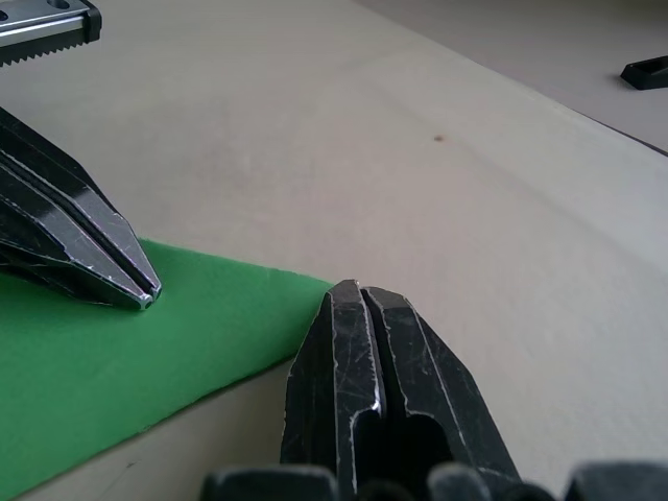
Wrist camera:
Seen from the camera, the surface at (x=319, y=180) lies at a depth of 5.6 in.
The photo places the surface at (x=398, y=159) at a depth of 6.0 in.
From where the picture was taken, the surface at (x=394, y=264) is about 4.6 in away.
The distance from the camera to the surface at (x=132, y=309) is 3.8 in.
